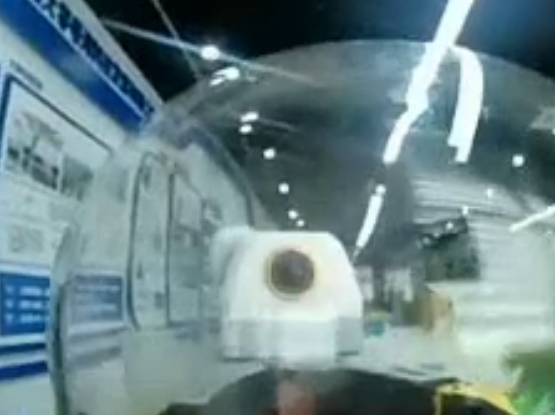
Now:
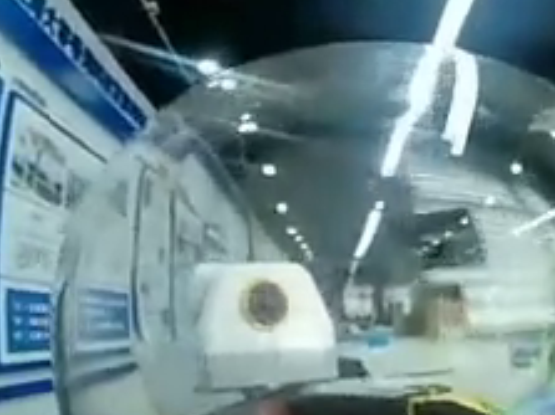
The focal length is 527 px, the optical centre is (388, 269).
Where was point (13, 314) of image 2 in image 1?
[5, 297]
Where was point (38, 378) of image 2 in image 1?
[30, 361]
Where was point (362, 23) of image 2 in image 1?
[364, 14]
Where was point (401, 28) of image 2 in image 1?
[404, 23]
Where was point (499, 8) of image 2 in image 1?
[502, 5]
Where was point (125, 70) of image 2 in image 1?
[126, 53]
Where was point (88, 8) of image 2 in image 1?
out of view
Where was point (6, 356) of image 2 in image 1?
out of view
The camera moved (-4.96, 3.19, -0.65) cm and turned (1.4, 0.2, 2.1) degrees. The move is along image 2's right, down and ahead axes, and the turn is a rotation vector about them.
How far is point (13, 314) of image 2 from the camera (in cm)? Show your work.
Same point in image 1: (5, 297)
Lens distortion: too large to triangulate
Estimated depth ~ 166.3 cm
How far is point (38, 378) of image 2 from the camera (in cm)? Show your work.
Same point in image 1: (30, 361)
Lens distortion: too large to triangulate
Estimated depth ~ 180.6 cm
